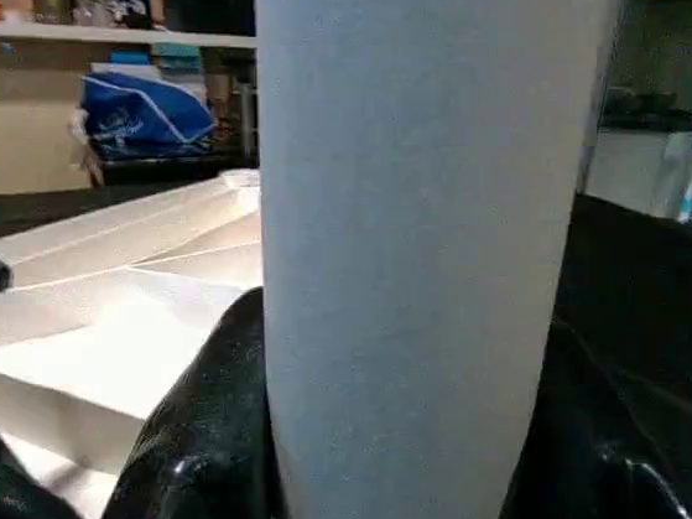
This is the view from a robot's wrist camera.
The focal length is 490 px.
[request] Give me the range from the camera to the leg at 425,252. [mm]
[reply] Around 55 millimetres.
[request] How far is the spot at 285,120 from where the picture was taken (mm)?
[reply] Depth: 58 millimetres.
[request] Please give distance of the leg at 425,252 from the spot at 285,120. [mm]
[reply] It's about 22 millimetres.
